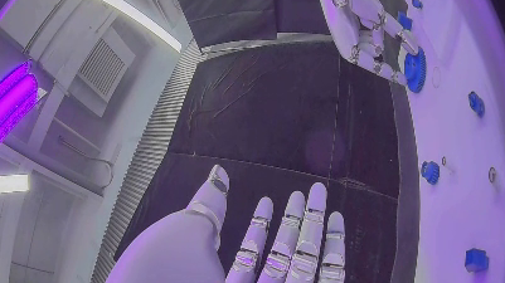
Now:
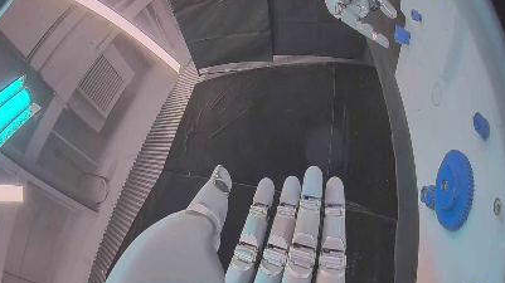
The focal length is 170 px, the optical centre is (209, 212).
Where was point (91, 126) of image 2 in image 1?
[93, 111]
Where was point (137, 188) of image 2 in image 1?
[142, 170]
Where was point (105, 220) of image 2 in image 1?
[110, 204]
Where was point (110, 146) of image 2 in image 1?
[113, 130]
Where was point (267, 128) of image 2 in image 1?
[272, 106]
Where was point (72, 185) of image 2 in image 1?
[76, 171]
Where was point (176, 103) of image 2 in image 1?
[179, 83]
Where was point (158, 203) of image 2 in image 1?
[163, 183]
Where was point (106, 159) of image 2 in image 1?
[109, 142]
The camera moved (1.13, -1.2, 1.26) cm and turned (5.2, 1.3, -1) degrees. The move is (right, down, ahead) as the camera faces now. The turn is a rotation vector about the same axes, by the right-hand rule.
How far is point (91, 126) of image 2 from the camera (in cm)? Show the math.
Match in image 1: (93, 111)
Lens distortion: too large to triangulate
Estimated depth ≈ 170.3 cm
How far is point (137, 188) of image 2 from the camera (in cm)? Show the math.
Match in image 1: (142, 170)
Lens distortion: too large to triangulate
Estimated depth ≈ 133.4 cm
